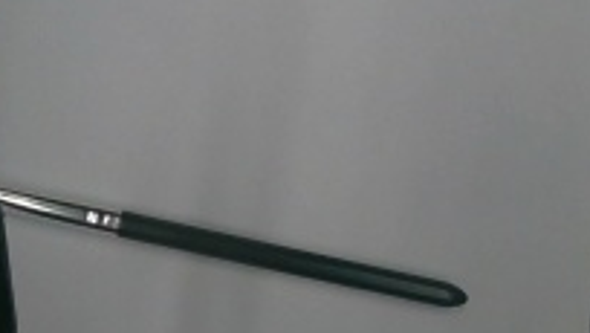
From the camera, how far is the spot at pixel <415, 99>? Give it in mm.

193

Depth of the spot at pixel <41, 169> from the viewer? Give it in mm.

176

Now find how far the spot at pixel <339, 288> is from the spot at pixel <172, 238>. Give it in mm.

51

